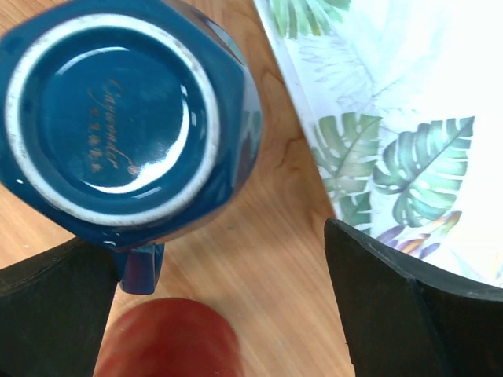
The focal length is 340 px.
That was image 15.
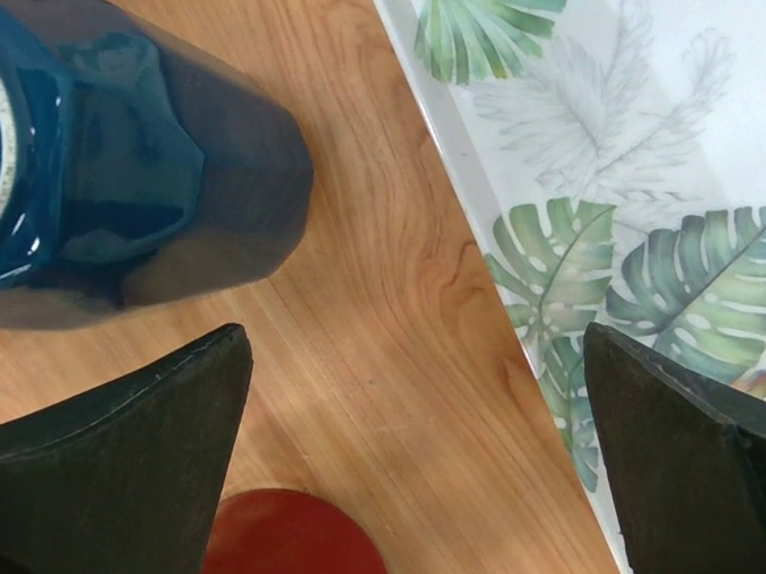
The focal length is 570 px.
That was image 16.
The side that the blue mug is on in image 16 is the left.
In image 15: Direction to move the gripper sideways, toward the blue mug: left.
